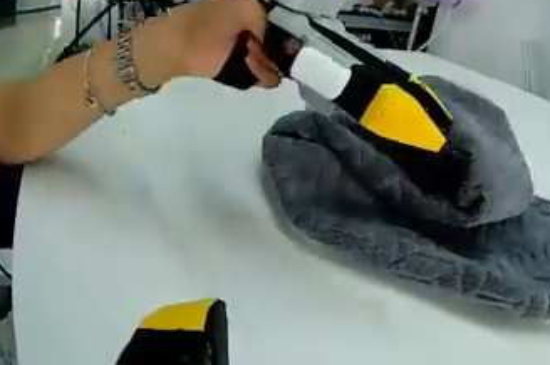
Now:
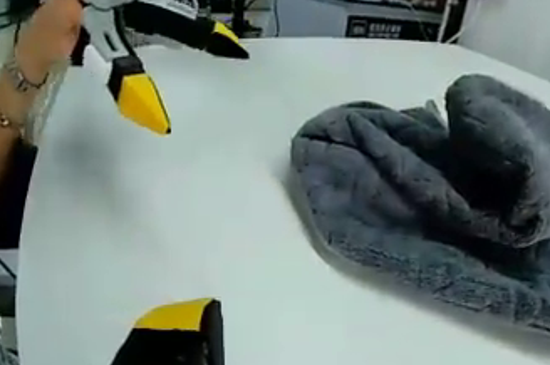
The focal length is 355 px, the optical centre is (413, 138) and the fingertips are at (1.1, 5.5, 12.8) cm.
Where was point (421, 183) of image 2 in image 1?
[378, 172]
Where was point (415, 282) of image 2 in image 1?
[370, 257]
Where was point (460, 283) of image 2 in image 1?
[411, 258]
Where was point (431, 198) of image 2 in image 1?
[387, 185]
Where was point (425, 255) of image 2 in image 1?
[380, 234]
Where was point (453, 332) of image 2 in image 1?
[410, 305]
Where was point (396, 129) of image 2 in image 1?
[356, 125]
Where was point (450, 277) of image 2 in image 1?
[402, 252]
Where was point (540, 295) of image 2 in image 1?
[486, 269]
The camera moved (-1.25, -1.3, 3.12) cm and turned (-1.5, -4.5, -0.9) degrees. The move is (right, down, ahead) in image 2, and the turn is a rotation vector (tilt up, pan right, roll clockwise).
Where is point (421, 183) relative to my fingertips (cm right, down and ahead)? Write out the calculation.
Same point in image 1: (378, 172)
Lens distortion: small
With the camera's turn undone = (378, 172) rotated by (1.5, 4.5, 0.9) degrees = (406, 162)
Parallax in y = 162 - 183 = -21 px
Pixels from centre = 162 - 138 = 24 px
Depth = (focal length * move down - pixels from centre * move ahead) / parallax = (355 * (-1.3) - 24 * 3.12) / (-21) = (-461.5 - 74.88) / (-21) = -536.38 / (-21) = 25.5 cm
Right of the camera = (x - centre x) * depth / focal length = (421 - 413) * 25.5 / 355 = 0.6 cm
Down from the camera = (y - centre y) * depth / focal length = (183 - 138) * 25.5 / 355 = 3.2 cm
From the fingertips = (right, down, depth) - fingertips = (0.6, 3.2, 25.5) - (1.1, 5.5, 12.8) = (-0.5, -2.3, 12.7) cm
Between the fingers? no
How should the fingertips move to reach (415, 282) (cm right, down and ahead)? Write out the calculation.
Same point in image 1: (370, 257)
Lens distortion: too large to triangulate
Depth by eye: about 21.9 cm
Right of the camera: about 0.1 cm
Down from the camera: about 9.5 cm
From the fingertips = (right, down, depth) - fingertips = (0.1, 9.5, 21.9) - (1.1, 5.5, 12.8) = (-1.0, 4.0, 9.1) cm
Between the fingers? no
